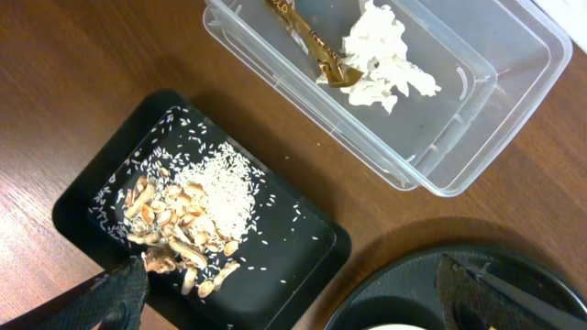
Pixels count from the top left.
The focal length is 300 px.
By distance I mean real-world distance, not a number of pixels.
Question: Distance of the spot at (571, 153) relative to the spot at (388, 151)? No need to be exact.
Answer: 295 millimetres

Question: Based on this photo, what's the distance between the spot at (95, 119) and the spot at (444, 292)? No need to be exact.
Answer: 388 millimetres

Question: For my depth test, please say which of the spot at (388, 151) and the spot at (95, 119) is the farther object.
Answer: the spot at (95, 119)

